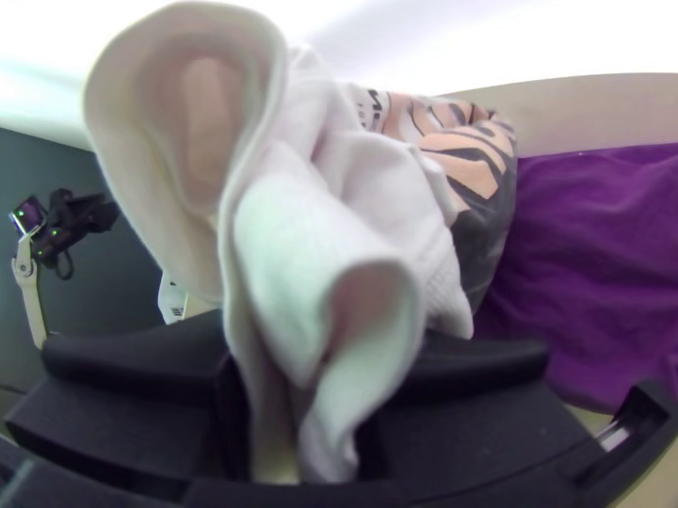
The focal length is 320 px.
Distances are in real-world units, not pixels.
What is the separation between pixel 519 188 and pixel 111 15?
0.601 metres

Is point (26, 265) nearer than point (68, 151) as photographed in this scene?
Yes

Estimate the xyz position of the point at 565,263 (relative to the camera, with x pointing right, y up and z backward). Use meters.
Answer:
(0.173, -0.013, -0.202)

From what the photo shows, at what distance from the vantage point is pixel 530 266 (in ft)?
0.730

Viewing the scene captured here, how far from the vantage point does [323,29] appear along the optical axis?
1.208 feet

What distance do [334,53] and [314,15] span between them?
0.278ft

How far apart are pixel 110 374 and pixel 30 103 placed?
1288 millimetres

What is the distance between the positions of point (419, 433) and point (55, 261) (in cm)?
62.1

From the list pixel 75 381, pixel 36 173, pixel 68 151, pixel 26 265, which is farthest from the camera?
pixel 68 151

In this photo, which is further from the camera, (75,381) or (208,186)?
(208,186)

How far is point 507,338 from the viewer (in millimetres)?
227

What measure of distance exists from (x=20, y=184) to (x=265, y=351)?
1.961 meters

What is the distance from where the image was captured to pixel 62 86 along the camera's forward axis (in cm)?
53.9

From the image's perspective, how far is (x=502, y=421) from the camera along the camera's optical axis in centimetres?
3.8

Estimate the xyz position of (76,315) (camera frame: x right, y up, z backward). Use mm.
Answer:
(-1387, -389, -1304)

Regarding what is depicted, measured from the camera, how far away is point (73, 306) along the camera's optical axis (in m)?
1.295

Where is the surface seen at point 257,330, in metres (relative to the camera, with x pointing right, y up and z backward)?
(-0.016, -0.016, -0.063)

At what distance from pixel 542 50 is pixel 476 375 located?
1.272 feet

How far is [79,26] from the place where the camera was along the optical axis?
313mm

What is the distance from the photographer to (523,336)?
0.711 feet

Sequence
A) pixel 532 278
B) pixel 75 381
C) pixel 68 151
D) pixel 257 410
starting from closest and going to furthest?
pixel 75 381 → pixel 257 410 → pixel 532 278 → pixel 68 151

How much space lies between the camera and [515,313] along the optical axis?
0.739 ft

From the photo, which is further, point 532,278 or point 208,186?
point 532,278
